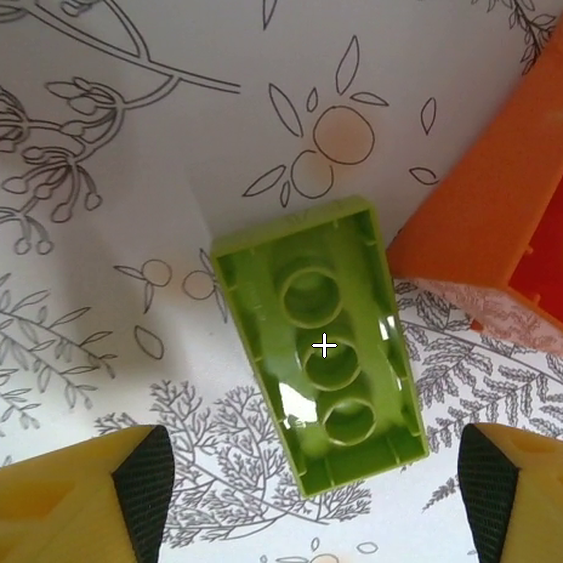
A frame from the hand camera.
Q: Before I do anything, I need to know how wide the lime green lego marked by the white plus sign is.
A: Around 3.2 cm
